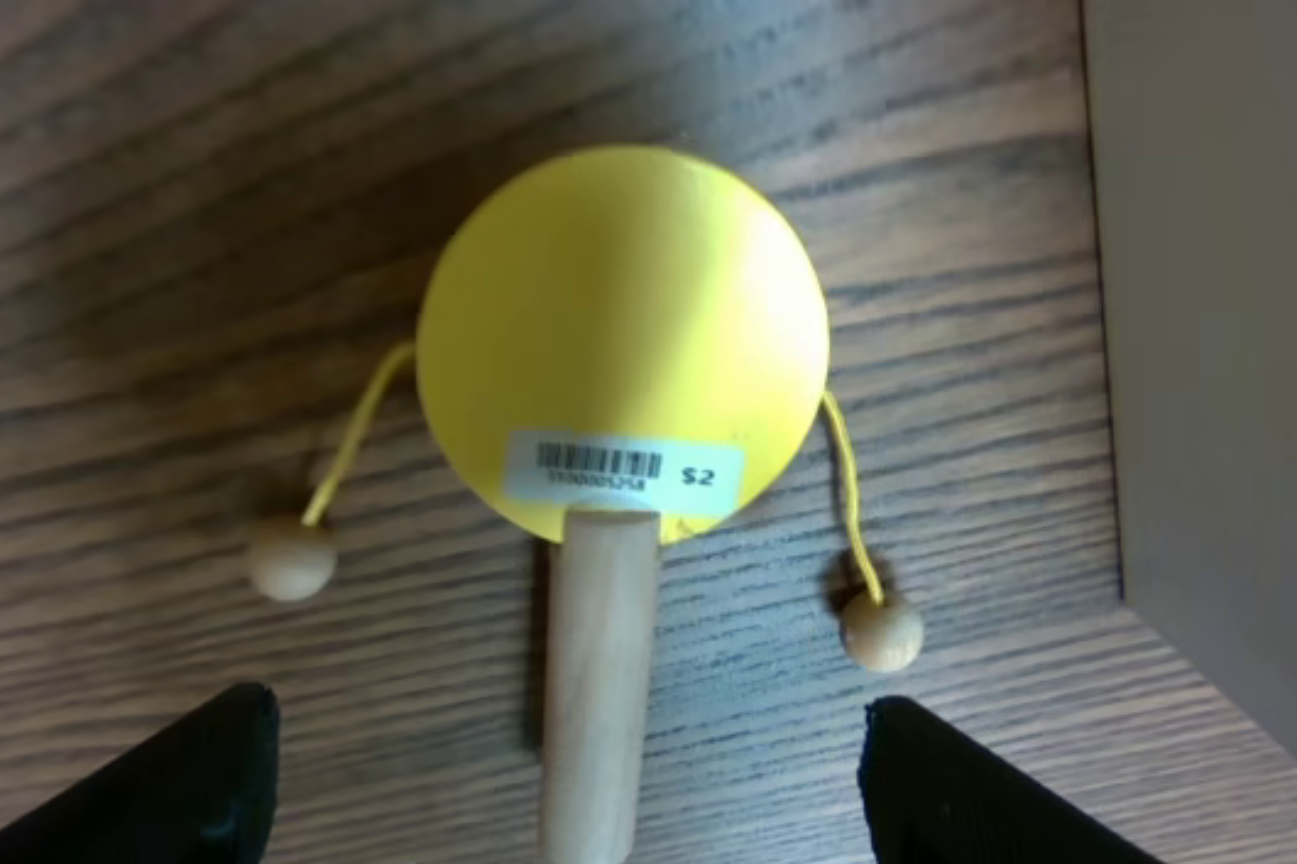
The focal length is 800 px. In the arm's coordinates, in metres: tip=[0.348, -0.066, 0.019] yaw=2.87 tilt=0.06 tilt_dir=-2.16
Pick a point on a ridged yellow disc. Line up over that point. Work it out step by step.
Ridged yellow disc: at (625, 341)
Where the gripper would land: (568, 656)
Error right in the picture ≈ 0.006 m
Error up in the picture ≈ 0.042 m
Picture right, in the arm's axes = (cos(yaw), sin(yaw)) = (cos(2.87), sin(2.87)) = (-0.963, 0.268)
Picture up, in the arm's axes = (-sin(yaw), cos(yaw)) = (-0.268, -0.963)
Move = error right × picture right + error up × picture up = 0.006 × (-0.963, 0.268) + 0.042 × (-0.268, -0.963) = (-0.017, -0.039) m
New position = tip + move = (0.348, -0.066) + (-0.017, -0.039) = (0.331, -0.105) m
Length of the move = √((-0.017)² + (-0.039)²) = 0.043 m
Lined up already (within 0.02 m)? 0.043 ≥ 0.02, so no
